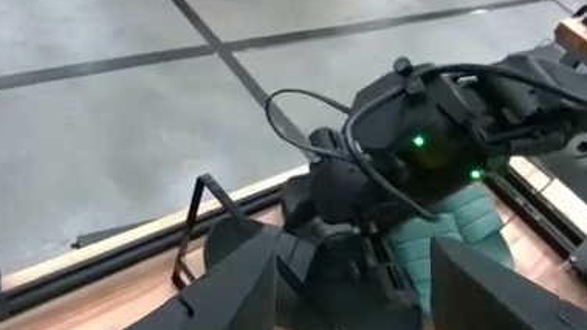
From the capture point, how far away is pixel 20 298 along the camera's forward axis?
502mm

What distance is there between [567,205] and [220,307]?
3.221ft

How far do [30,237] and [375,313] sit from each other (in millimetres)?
1294

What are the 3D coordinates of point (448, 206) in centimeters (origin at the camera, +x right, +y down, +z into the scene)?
(20.4, 5.5, 65.2)

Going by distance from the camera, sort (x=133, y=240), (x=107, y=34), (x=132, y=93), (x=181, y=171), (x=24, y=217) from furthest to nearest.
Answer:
(x=107, y=34) → (x=132, y=93) → (x=181, y=171) → (x=24, y=217) → (x=133, y=240)

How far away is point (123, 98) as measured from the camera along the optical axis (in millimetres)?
2005

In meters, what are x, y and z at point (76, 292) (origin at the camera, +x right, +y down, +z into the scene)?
(-0.227, 0.133, 0.532)

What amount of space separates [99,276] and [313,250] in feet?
0.77

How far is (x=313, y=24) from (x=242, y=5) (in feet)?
1.39

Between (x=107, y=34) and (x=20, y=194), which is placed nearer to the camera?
(x=20, y=194)

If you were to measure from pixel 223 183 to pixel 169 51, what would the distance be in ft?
2.60

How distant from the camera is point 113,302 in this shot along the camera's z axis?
53.6cm

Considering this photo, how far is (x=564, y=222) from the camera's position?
0.85 metres

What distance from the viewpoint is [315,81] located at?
254.0 cm

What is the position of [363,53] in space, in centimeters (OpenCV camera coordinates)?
(40.5, -64.3, 289.3)

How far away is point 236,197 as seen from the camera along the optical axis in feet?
2.25

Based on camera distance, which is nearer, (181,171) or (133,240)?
(133,240)

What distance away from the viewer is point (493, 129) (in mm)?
376

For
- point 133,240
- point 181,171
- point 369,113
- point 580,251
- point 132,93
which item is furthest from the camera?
point 132,93

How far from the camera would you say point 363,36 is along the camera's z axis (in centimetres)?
304.5

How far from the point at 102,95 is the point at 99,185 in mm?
458

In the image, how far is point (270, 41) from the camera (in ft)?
8.71

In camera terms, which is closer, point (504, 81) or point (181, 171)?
point (504, 81)
